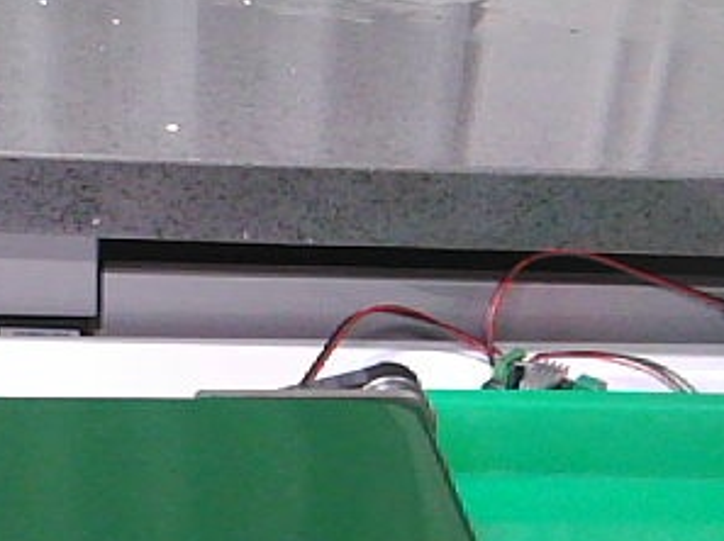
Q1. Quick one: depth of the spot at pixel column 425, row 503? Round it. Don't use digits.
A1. Thirty-five centimetres.

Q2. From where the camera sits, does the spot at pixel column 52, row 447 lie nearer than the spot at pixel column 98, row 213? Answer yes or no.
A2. Yes.

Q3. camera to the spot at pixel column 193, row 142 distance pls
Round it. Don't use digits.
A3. Fifty-five centimetres.

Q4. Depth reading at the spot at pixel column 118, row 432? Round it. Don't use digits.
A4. Thirty-six centimetres.

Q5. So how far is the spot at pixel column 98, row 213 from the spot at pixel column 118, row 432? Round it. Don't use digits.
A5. Nineteen centimetres.

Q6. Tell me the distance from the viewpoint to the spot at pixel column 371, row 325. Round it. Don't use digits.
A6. Fifty-nine centimetres.

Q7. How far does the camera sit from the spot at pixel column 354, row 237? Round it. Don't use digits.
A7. Fifty-five centimetres.

